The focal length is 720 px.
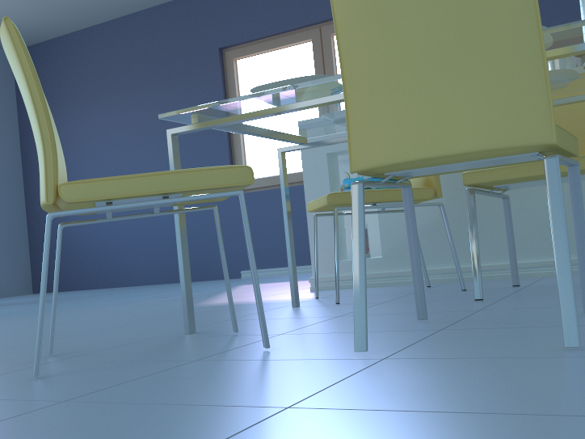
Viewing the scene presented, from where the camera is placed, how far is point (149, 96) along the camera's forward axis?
255 inches

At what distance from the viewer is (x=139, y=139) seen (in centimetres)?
654

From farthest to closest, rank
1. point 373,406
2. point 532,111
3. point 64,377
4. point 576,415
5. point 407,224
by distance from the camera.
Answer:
point 407,224 → point 64,377 → point 532,111 → point 373,406 → point 576,415

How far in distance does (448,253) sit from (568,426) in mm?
2340

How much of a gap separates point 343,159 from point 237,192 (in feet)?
7.14

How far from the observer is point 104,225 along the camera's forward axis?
6.74m

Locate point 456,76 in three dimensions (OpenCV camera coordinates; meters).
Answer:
(0.28, -0.24, 1.24)

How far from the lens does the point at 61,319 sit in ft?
9.62

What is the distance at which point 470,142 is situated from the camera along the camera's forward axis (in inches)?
48.6

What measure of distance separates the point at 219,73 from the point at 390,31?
16.4ft

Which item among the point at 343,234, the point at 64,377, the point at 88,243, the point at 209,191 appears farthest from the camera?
the point at 88,243

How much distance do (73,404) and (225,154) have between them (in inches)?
202

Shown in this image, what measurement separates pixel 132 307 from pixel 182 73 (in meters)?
3.44

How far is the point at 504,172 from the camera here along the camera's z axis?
2.06 metres

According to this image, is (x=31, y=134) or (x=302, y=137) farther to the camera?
(x=31, y=134)

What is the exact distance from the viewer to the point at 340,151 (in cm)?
326

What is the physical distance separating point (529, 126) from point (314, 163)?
6.94 ft

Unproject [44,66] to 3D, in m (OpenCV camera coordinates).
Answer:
(-2.48, -1.52, 7.08)

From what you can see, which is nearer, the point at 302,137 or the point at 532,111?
the point at 532,111

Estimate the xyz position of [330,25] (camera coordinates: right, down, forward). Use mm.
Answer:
(294, -1531, 5713)

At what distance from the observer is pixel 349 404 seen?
891 mm

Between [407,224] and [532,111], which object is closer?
[532,111]

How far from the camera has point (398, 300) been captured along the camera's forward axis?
93.7 inches
